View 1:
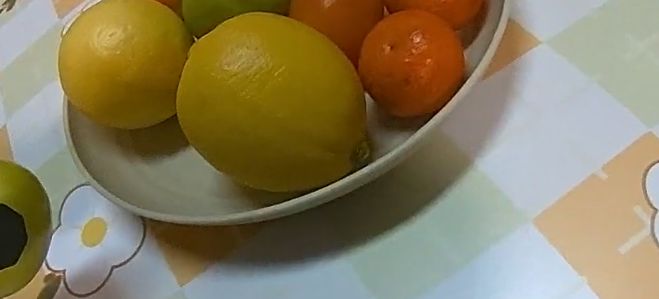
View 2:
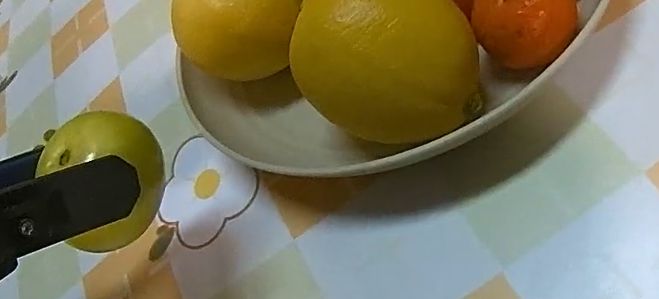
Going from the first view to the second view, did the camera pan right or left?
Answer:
left
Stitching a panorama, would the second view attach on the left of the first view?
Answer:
yes
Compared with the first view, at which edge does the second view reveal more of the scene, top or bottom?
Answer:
bottom
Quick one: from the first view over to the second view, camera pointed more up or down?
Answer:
down
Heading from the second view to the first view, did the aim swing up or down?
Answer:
up
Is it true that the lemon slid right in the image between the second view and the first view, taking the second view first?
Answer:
no
